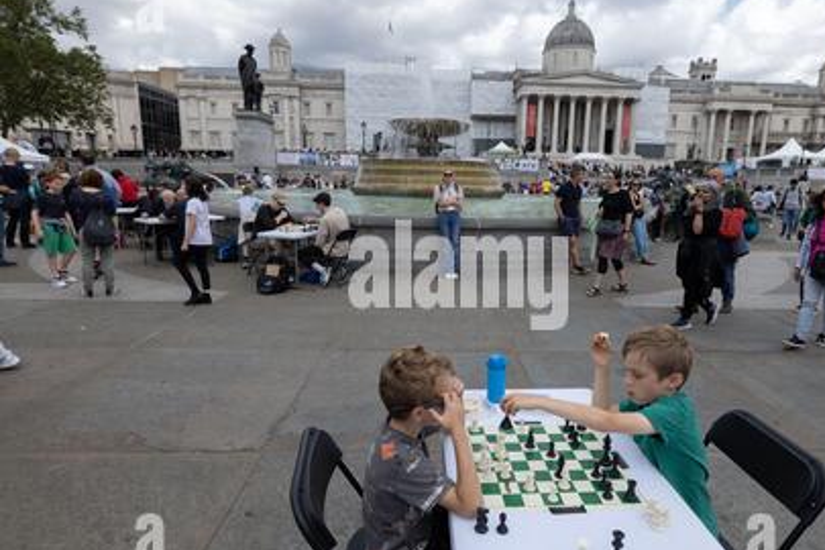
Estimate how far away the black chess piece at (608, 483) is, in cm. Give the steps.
Edges: (606, 469), (608, 500)
True size: about 11.1 cm
Size in the image = sqrt((608 - 606)^2 + (500 - 469)^2) = 31 px
Focal length: about 550 px
Depth = focal length * true size / size in the image = 550 * 11.1 / 31 = 196.9 cm
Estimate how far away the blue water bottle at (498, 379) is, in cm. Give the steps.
Edges: (496, 353), (496, 404)
True size: about 25.6 cm
Size in the image = 404 - 353 = 51 px
Depth = focal length * true size / size in the image = 550 * 25.6 / 51 = 276.1 cm
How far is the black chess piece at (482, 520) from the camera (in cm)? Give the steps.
Edges: (481, 507), (481, 534)
True size: about 8.7 cm
Size in the image = 534 - 507 = 27 px
Depth = focal length * true size / size in the image = 550 * 8.7 / 27 = 177.2 cm
